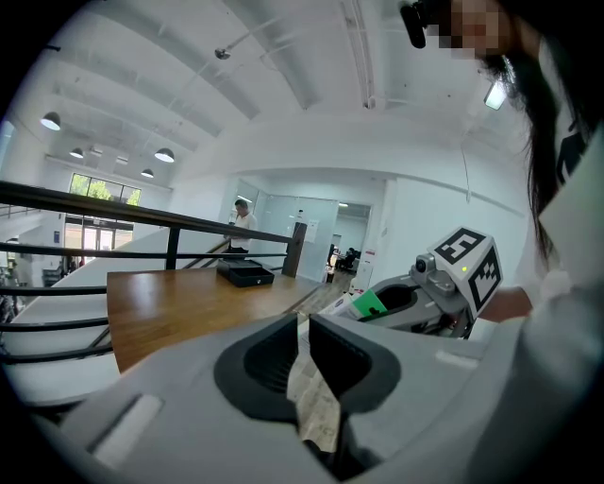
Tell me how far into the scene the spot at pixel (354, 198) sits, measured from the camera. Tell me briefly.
About 11.3 feet.
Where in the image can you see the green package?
(367, 305)
